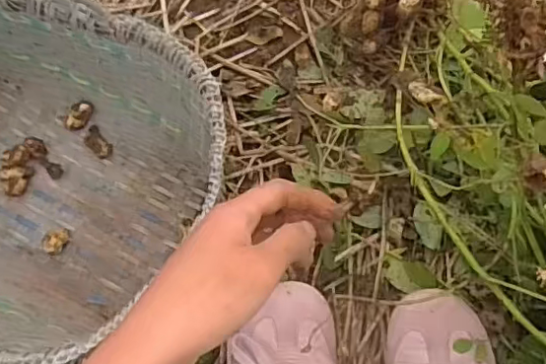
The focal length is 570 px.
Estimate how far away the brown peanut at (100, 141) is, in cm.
53.3
